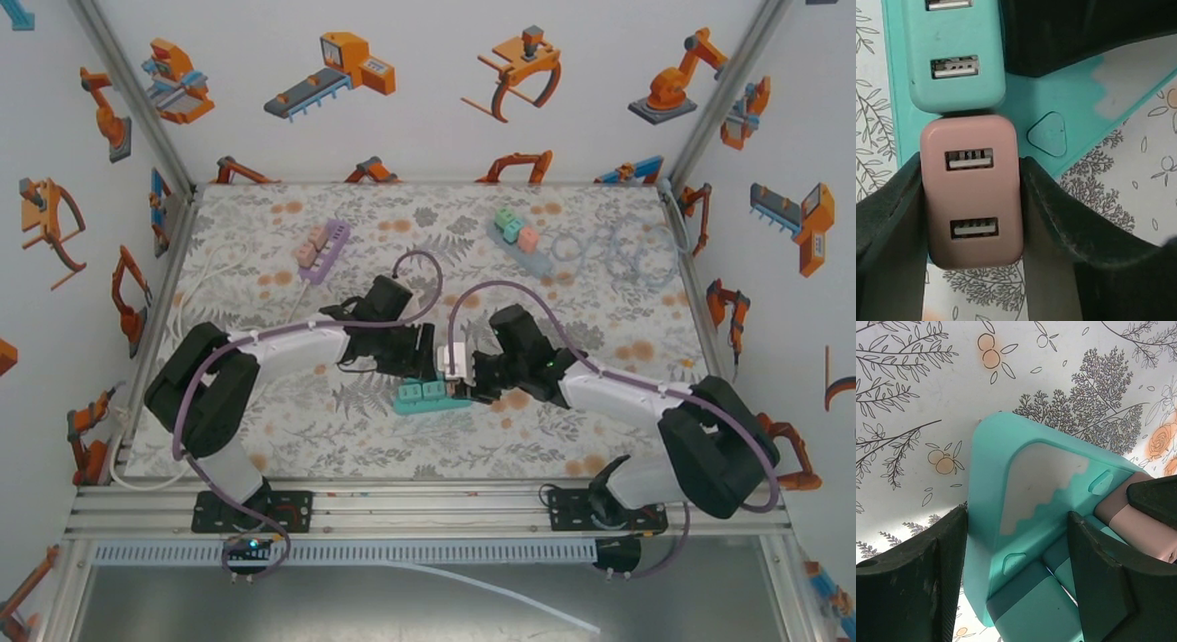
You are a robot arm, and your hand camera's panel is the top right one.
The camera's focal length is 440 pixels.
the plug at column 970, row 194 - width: 2.5 centimetres.
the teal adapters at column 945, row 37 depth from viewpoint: 11.5 centimetres.
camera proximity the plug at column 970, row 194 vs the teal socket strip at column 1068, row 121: The plug.
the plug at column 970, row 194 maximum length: 3.9 centimetres.
